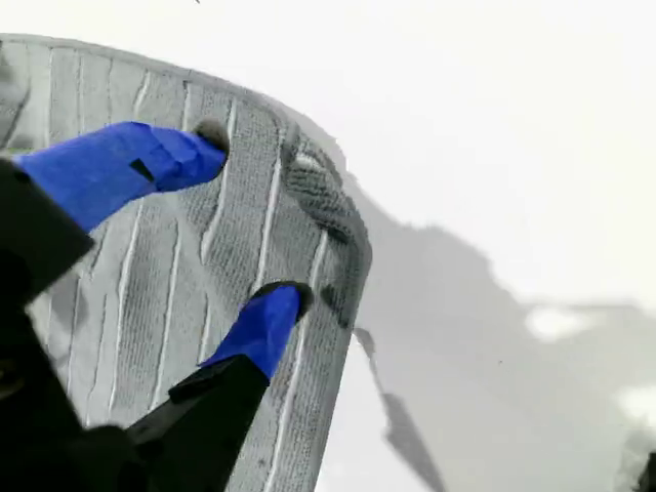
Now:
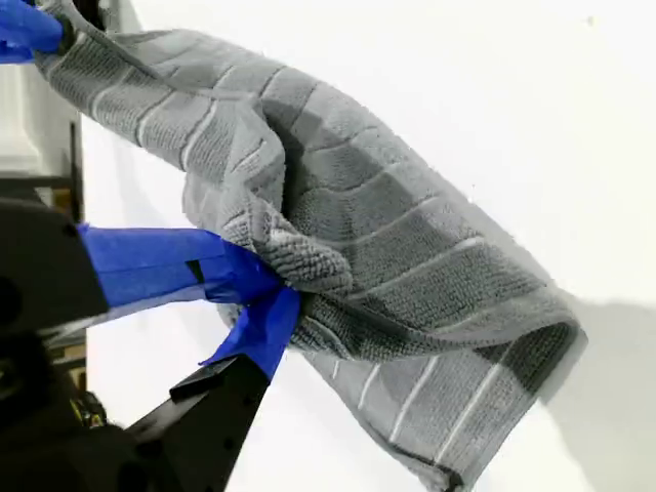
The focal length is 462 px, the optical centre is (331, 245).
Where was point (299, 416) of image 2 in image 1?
out of view
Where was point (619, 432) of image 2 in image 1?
out of view
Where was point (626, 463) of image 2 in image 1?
out of view
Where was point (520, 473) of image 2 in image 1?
out of view
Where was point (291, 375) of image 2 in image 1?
out of view
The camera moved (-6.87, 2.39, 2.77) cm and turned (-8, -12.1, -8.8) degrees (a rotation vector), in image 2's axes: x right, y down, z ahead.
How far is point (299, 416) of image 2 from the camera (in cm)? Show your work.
Same point in image 1: out of view, so can't triangulate
Estimated depth ≈ 31.6 cm
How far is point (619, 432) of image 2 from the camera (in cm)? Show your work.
Same point in image 1: out of view, so can't triangulate
Estimated depth ≈ 16.4 cm
